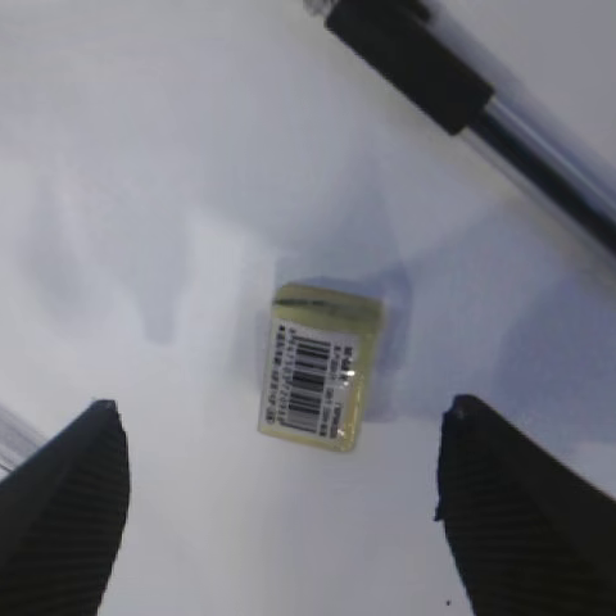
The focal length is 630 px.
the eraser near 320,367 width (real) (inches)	0.8
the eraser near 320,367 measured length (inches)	1.3
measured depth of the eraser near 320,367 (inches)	5.1
